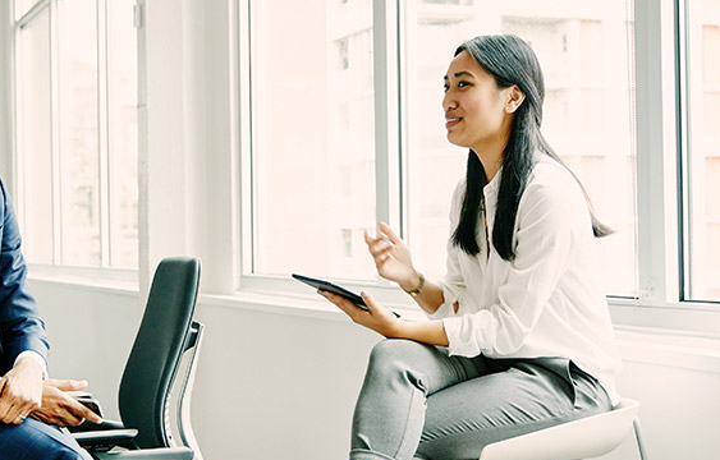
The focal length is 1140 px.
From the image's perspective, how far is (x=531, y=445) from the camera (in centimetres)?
210

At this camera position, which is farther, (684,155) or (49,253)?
(49,253)

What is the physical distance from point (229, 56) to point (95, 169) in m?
2.72

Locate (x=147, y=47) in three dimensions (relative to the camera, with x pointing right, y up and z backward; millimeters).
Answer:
(-911, 782, -4863)

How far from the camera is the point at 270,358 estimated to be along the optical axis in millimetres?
4184

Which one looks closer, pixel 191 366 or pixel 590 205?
pixel 590 205

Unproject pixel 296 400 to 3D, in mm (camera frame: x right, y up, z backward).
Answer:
(-225, -598, -4003)

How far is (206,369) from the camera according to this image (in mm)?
4803

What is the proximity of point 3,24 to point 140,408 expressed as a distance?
6.98m

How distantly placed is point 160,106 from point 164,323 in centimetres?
214

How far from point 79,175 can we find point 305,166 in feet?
11.9

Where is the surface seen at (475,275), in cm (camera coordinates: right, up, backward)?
(26, -10, -260)

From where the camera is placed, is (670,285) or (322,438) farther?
(322,438)

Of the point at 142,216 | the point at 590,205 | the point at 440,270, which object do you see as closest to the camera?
the point at 590,205

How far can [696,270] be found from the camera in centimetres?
259

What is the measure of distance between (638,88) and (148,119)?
270 centimetres

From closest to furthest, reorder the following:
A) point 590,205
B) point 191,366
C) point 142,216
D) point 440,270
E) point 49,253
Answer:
point 590,205
point 191,366
point 440,270
point 142,216
point 49,253

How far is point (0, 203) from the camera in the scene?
266 centimetres

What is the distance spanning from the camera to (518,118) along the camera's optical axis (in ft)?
8.29

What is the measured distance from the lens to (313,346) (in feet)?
12.6

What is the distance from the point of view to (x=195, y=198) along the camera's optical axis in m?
4.99

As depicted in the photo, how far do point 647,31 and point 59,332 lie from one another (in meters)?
5.47

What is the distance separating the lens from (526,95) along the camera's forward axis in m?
2.53
